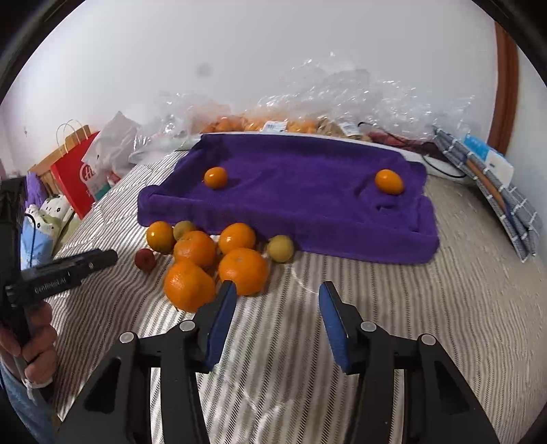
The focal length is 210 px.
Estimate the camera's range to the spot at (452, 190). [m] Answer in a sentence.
The spot at (452, 190) appears at a camera distance of 0.283 meters.
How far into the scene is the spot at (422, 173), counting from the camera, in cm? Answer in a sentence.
The spot at (422, 173) appears at a camera distance of 27.8 centimeters.
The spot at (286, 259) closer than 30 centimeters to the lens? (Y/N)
Y
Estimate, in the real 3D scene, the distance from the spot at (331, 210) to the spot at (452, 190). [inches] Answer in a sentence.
The spot at (452, 190) lies at a distance from the spot at (331, 210) of about 10.5 inches.
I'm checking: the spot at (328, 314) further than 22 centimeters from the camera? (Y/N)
N
